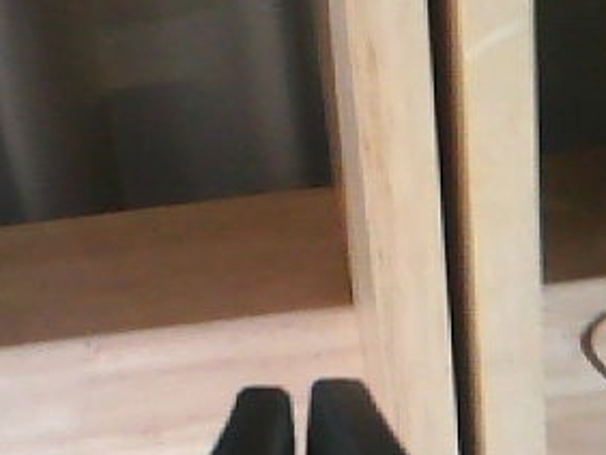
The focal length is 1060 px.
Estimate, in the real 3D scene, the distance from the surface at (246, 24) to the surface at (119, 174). 12.2 cm
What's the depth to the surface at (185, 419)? 41.5 cm
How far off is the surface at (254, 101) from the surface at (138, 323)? 19.7 cm
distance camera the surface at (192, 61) 62.3 cm
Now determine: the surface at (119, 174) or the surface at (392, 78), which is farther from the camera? The surface at (119, 174)
